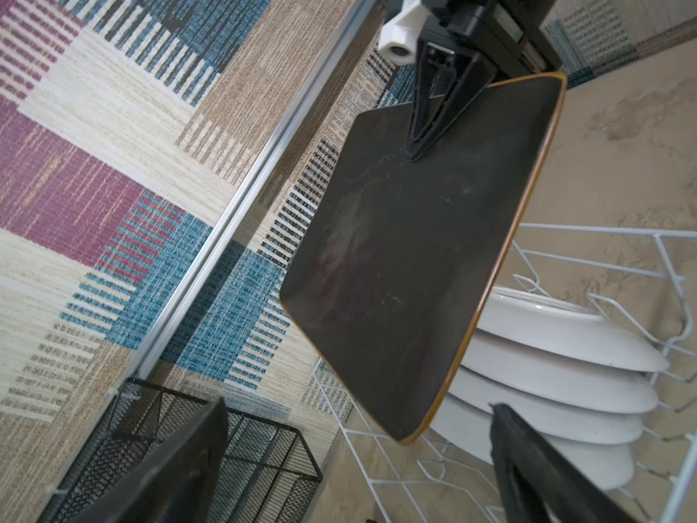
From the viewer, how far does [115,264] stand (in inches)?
17.76

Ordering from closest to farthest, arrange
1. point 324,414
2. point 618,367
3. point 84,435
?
point 618,367 < point 84,435 < point 324,414

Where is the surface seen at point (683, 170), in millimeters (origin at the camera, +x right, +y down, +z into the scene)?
(388, -98, 325)

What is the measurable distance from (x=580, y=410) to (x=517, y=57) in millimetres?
227

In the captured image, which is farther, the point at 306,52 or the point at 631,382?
the point at 306,52

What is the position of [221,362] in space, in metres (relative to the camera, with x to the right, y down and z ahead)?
(-0.226, 0.167, 0.532)

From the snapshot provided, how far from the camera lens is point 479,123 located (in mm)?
181

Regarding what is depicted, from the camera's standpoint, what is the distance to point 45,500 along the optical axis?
40.6 centimetres

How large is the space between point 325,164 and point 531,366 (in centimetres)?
48.2

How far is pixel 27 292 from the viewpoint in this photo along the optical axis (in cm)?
41.0

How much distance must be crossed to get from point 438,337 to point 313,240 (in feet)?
0.574

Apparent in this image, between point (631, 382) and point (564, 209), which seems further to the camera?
point (564, 209)

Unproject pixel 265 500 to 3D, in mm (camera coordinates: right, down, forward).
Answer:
(-151, 405, 547)

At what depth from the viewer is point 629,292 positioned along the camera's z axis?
0.314 m

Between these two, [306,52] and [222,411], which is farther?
[306,52]

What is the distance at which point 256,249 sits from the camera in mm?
541

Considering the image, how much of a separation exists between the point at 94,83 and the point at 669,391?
29.72 inches

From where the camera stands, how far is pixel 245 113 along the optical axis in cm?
51.2

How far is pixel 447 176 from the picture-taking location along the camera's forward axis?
0.624 feet

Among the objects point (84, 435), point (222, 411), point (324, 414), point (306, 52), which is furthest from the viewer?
point (324, 414)

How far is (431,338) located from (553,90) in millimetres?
138

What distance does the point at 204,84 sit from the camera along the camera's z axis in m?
0.480

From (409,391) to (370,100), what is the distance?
0.596 meters
